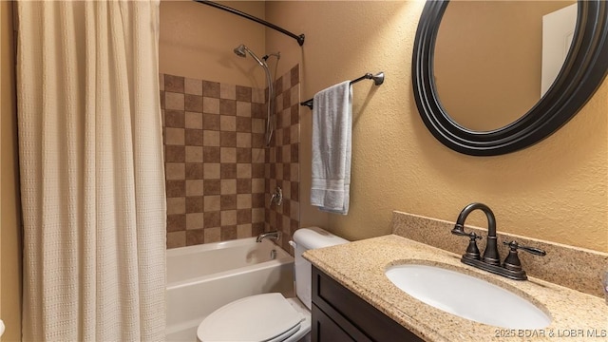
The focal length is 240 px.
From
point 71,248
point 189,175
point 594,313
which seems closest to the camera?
point 594,313

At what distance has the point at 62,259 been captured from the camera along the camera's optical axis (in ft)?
2.77

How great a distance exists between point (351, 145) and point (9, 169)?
1.30 m

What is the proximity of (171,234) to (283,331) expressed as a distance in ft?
4.39

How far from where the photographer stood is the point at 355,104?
120cm

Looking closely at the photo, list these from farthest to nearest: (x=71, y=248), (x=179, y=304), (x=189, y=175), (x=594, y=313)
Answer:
1. (x=189, y=175)
2. (x=179, y=304)
3. (x=71, y=248)
4. (x=594, y=313)

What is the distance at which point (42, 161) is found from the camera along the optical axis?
2.68 ft

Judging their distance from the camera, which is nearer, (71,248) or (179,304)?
(71,248)

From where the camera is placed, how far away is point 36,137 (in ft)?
2.70

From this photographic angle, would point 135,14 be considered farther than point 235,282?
No

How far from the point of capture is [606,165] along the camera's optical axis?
0.52m

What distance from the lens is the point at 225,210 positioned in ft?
6.89

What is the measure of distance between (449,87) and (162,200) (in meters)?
1.21

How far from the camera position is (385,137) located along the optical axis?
1.04 m

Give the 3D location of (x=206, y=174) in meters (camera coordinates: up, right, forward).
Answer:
(-0.03, -0.84, 2.03)

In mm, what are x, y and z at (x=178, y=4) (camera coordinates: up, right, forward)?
(1343, -1014, 1898)

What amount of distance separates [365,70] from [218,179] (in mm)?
1503

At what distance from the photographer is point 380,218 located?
1070 mm

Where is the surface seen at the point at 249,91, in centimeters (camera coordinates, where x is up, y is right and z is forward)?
(74, -51, 219)

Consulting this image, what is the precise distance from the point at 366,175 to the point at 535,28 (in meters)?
0.73

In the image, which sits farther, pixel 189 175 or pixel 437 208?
pixel 189 175

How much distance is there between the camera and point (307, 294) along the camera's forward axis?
126 cm

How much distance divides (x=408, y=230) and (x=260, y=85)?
6.14ft
